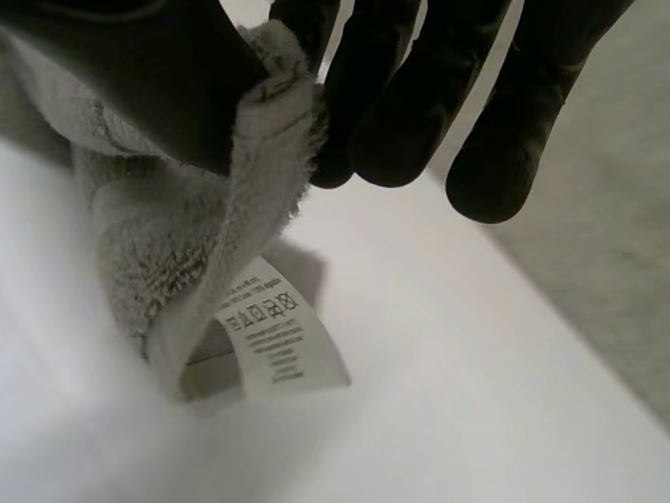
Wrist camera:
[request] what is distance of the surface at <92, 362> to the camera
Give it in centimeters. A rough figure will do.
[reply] 36 cm.
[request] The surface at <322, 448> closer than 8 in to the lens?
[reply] No.
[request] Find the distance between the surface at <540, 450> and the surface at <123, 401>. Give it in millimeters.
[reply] 367 mm.
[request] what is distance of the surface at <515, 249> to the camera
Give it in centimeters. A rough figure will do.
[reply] 67 cm.
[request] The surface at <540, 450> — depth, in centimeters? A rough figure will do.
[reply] 49 cm.
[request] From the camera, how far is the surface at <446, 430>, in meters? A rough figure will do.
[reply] 0.46 m.
